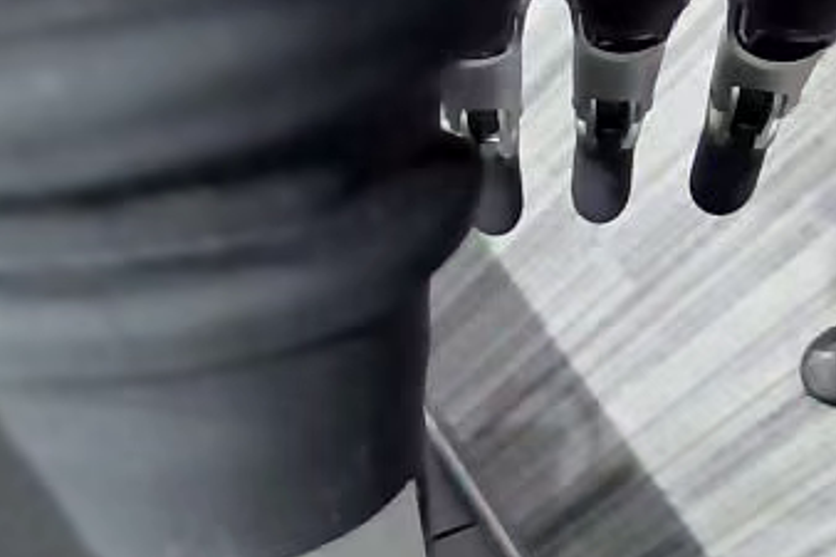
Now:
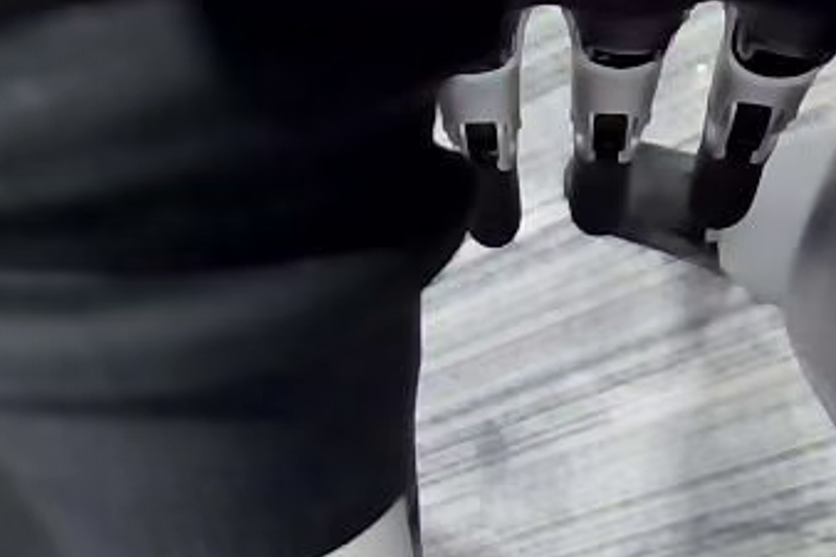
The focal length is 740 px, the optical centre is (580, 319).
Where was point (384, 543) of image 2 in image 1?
on the gripper
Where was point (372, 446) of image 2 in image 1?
on the gripper
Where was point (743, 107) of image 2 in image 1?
on the gripper
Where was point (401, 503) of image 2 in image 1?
on the gripper
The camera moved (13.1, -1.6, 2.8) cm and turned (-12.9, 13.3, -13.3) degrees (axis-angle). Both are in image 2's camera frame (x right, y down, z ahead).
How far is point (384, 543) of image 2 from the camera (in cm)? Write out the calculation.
Same point in image 1: it moves with the camera, so can't triangulate
Depth: about 7.1 cm
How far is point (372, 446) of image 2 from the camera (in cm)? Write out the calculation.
Same point in image 1: it moves with the camera, so can't triangulate
Depth: about 6.5 cm
